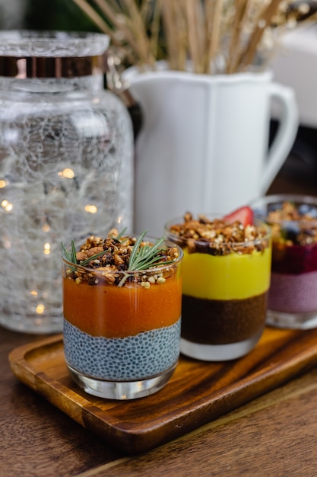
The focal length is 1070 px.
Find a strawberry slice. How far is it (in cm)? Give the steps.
Location: (241, 216)
Edge pixels: (223, 217), (253, 215)
Size in the image = sqrt((253 - 223)^2 + (217 - 215)^2) = 30 px
Real size: about 2.2 cm
Depth = focal length * real size / size in the image = 1070 * 2.2 / 30 = 78.5 cm
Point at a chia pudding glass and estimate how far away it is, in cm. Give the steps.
Location: (121, 320)
Edge pixels: (121, 239), (122, 398)
Size in the image = sqrt((122 - 121)^2 + (398 - 239)^2) = 159 px
Real size: about 10.1 cm
Depth = focal length * real size / size in the image = 1070 * 10.1 / 159 = 68.0 cm
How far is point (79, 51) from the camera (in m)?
0.787
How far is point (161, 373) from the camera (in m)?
0.708
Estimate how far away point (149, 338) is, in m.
0.690
